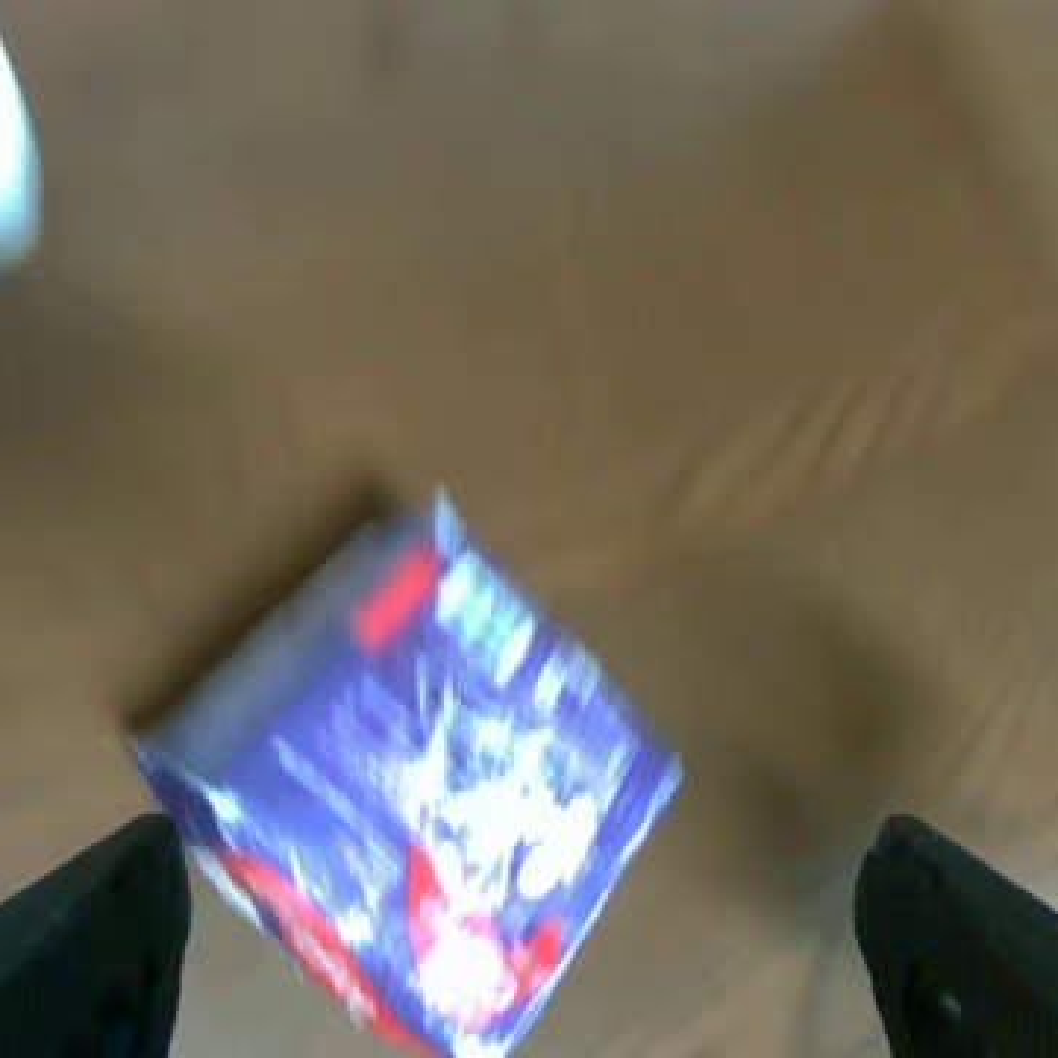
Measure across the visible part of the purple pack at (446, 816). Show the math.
Real span ≈ 12.6 cm
Edge pixels: (266, 624), (572, 950)
Apparent span = sqrt((572 - 266)^2 + (950 - 624)^2) = 447 px
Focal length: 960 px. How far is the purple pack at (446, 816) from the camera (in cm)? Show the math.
Depth = focal length * real span / apparent span = 960 * 12.6 / 447 = 27.1 cm
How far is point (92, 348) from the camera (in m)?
0.30
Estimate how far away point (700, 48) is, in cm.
51.6
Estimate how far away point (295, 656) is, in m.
0.26
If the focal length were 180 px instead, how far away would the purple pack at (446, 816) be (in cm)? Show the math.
Depth = focal length * real span / apparent span = 180 * 12.6 / 447 = 5.1 cm
